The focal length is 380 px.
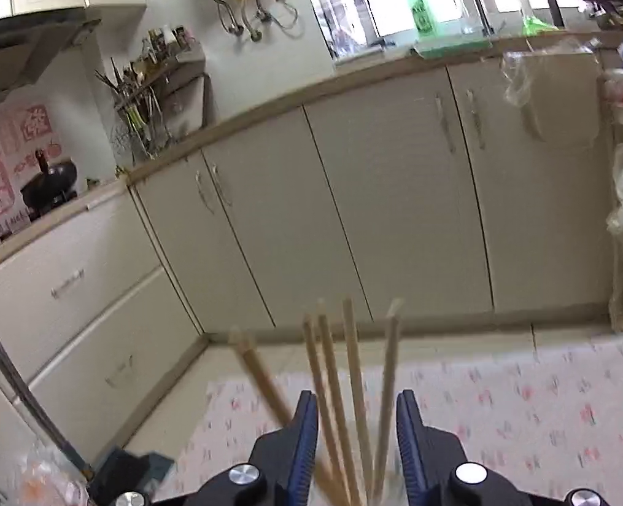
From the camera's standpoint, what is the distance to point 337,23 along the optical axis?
1346 mm

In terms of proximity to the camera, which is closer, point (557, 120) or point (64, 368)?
point (557, 120)

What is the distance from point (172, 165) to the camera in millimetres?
1190

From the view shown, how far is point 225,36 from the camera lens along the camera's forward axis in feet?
4.803

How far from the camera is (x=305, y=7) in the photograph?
1305mm

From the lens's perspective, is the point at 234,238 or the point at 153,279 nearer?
the point at 234,238

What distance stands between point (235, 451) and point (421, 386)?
206mm

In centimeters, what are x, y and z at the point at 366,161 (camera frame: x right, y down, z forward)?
(13.4, -23.5, 94.2)

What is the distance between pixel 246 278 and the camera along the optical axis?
4.200 ft

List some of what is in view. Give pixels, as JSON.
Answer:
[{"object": "upright chopsticks", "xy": [356, 391]}]

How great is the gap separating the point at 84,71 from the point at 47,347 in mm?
1509

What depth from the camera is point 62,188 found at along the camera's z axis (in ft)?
4.025

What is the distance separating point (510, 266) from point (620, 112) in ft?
1.665

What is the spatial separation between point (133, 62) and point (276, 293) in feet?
4.659

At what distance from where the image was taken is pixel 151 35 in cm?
151.0

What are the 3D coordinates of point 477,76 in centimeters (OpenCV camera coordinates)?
(35.3, -41.3, 72.8)

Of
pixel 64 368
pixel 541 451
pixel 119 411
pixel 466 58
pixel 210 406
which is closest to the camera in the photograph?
pixel 541 451

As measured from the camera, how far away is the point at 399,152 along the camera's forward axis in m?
0.895
